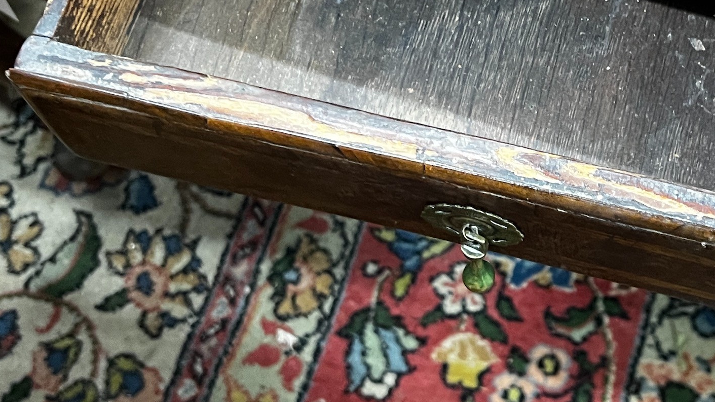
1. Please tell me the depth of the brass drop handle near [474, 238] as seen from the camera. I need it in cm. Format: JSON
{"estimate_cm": 58.3}
